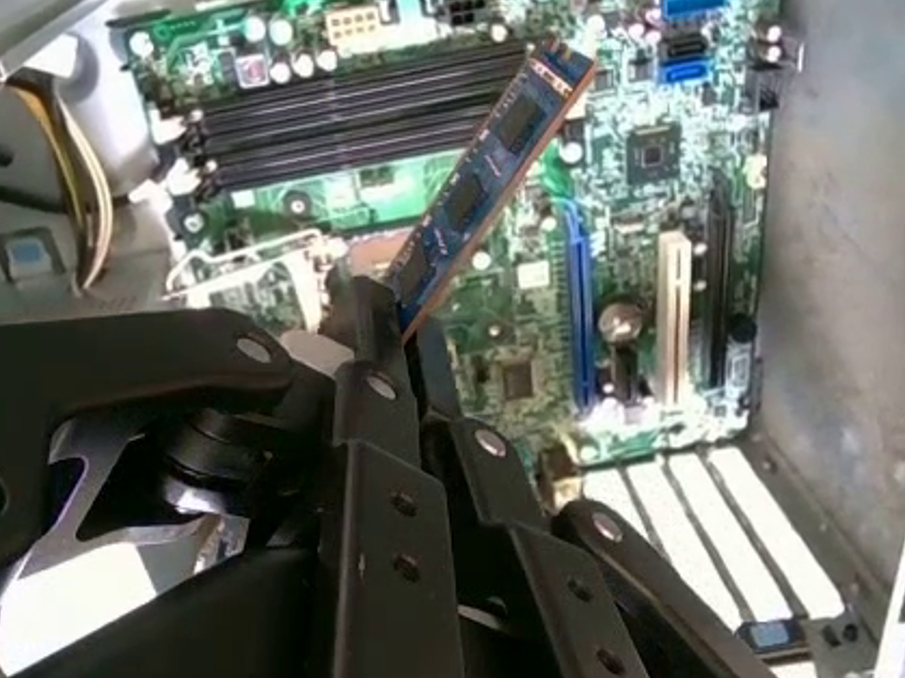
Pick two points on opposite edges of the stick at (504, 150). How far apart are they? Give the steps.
Real span ≈ 5.0 cm
Edges: (398, 306), (573, 51)
Span in the image = √((573 − 398)² + (306 − 51)²) = 309 px
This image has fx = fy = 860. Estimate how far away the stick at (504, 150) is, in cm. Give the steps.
Depth = focal length × real span / span in the image = 860 × 5.0 / 309 = 13.9 cm
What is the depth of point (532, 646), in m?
0.084
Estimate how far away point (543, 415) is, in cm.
41.0
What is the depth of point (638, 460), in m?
0.428
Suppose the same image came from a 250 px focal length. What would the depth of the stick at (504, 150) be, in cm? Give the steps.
Depth = focal length × real span / span in the image = 250 × 5.0 / 309 = 4.0 cm
